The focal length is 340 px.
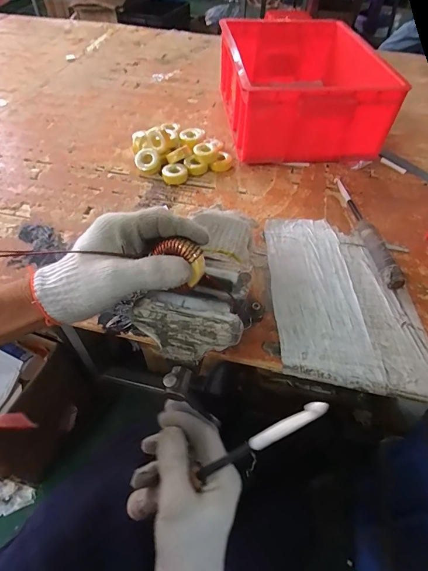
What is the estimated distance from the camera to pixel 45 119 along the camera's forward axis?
837mm

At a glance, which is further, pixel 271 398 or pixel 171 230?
pixel 271 398

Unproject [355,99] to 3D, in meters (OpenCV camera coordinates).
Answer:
(0.255, -0.334, 0.616)

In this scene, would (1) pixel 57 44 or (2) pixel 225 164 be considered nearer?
(2) pixel 225 164

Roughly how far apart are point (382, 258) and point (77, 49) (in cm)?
124.0

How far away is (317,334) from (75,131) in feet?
2.35

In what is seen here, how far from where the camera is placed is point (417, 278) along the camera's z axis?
1.716ft

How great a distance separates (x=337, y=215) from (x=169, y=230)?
40.6 centimetres

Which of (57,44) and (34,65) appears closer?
(34,65)

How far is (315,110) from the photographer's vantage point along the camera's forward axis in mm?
629

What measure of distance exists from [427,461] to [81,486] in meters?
0.62

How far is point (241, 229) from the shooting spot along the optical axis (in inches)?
16.41

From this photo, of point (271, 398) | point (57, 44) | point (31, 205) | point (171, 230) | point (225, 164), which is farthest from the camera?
point (57, 44)

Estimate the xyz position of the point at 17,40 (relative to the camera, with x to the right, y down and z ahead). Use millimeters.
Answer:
(-702, -877, 1223)

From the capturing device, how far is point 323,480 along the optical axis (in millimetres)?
1028

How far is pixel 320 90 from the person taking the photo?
60.6 cm

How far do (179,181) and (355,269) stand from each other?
1.202 feet

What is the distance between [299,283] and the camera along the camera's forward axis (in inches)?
20.00

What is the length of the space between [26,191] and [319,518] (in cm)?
114.1

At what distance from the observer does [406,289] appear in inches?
19.96

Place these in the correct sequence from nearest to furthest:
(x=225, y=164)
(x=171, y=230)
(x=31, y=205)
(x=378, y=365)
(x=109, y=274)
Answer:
(x=109, y=274) → (x=171, y=230) → (x=378, y=365) → (x=31, y=205) → (x=225, y=164)

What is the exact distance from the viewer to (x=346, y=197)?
25.61 inches

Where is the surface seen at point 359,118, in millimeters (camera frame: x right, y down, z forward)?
(273, -313, 641)
